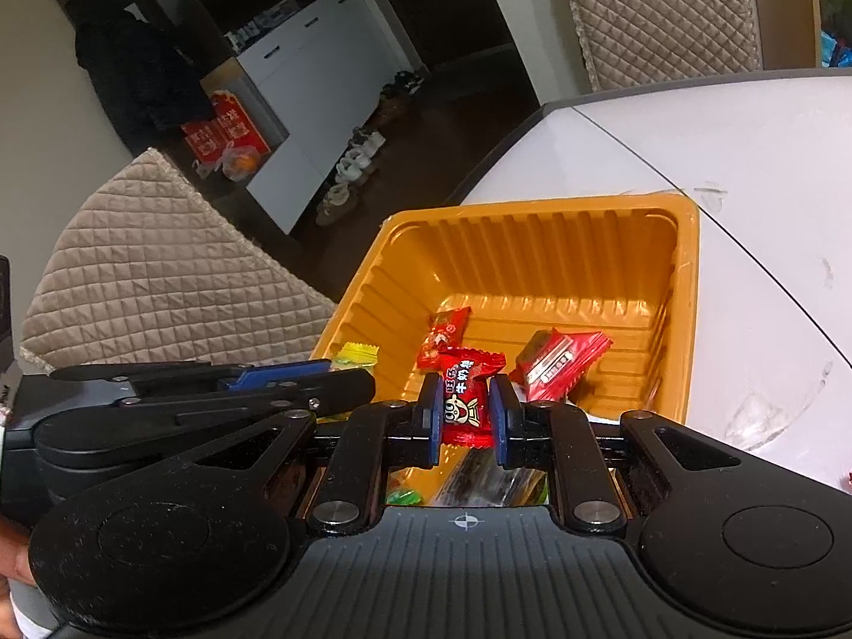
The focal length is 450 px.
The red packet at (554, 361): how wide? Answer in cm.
4.0 cm.
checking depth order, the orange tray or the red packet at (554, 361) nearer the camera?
The red packet.
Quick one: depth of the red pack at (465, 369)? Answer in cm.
14.3 cm.
